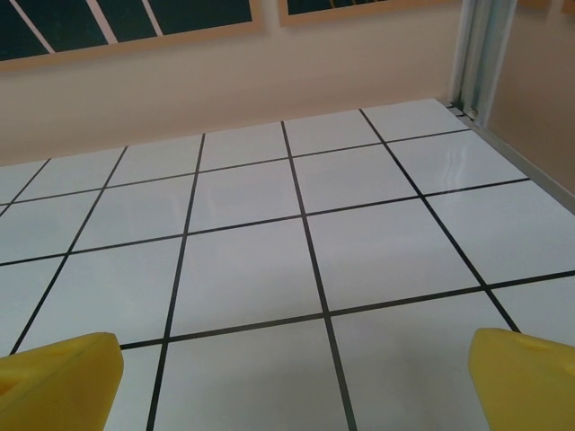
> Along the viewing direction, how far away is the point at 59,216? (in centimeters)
It's 34.1 centimeters away.
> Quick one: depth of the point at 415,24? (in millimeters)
Close to 427 millimeters.
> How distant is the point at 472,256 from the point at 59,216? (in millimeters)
It's about 361 millimeters.
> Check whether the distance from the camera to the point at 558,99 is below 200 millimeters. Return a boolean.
False
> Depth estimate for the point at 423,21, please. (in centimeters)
42.6 centimeters from the camera.
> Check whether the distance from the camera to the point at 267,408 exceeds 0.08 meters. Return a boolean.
True
